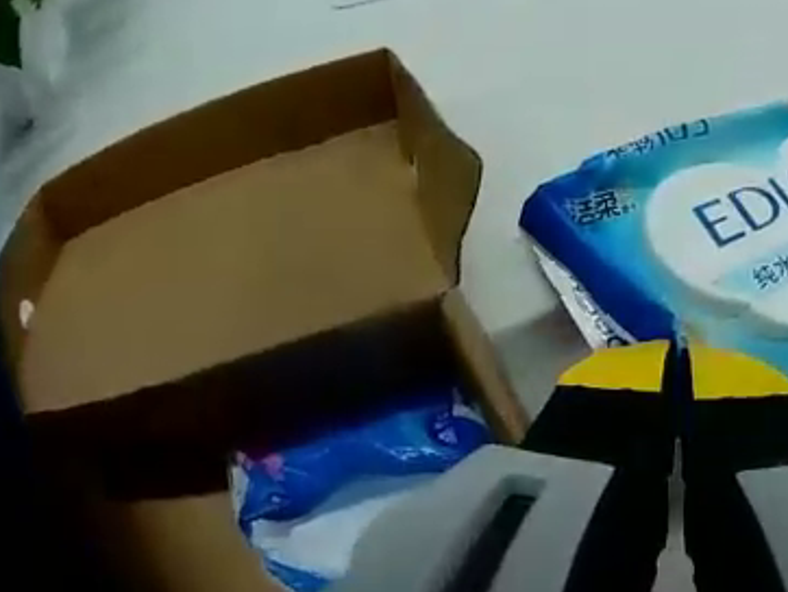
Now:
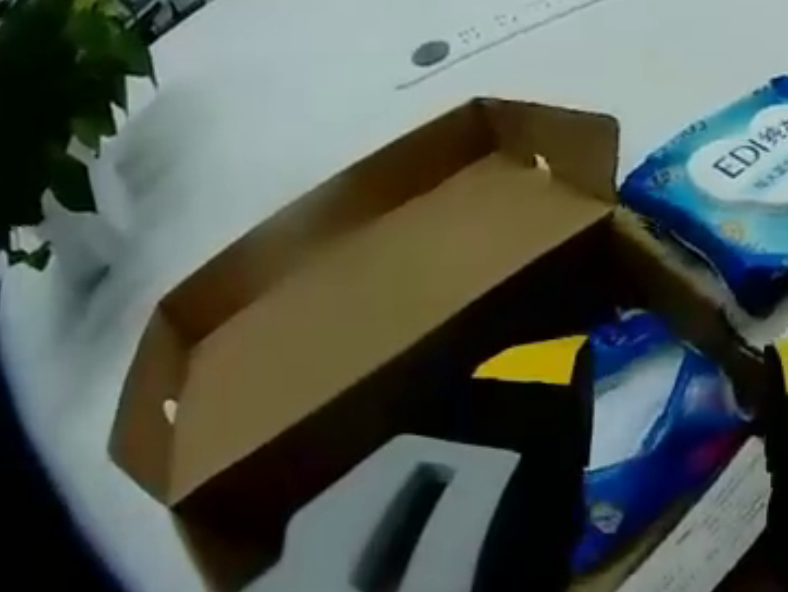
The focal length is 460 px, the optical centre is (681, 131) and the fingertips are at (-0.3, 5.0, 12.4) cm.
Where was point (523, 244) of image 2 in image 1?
[355, 283]
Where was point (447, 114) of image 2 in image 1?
[351, 59]
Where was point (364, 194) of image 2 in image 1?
[243, 130]
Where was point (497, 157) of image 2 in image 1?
[388, 129]
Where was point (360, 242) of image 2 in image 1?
[230, 185]
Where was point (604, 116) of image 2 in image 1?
[471, 152]
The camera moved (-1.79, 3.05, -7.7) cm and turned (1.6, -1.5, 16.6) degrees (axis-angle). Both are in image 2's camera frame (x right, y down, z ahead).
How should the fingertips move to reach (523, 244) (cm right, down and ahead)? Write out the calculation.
In image 1: (355, 283)
Lens distortion: too large to triangulate
Depth by eye ≈ 18.0 cm
Right of the camera ≈ -6.6 cm
Down from the camera ≈ 4.7 cm
From the fingertips = (right, down, depth) − fingertips = (-6.6, 4.7, 18.0) − (-0.3, 5.0, 12.4) = (-6.3, -0.3, 5.6) cm
Between the fingers? no
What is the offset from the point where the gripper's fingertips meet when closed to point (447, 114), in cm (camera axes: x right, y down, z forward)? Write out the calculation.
In image 1: (351, 59)
Lens distortion: too large to triangulate
Depth by eye ≈ 27.7 cm
Right of the camera ≈ -15.5 cm
Down from the camera ≈ -1.1 cm
From the fingertips = (right, down, depth) − fingertips = (-15.5, -1.1, 27.7) − (-0.3, 5.0, 12.4) = (-15.2, -6.1, 15.3) cm
Between the fingers? no
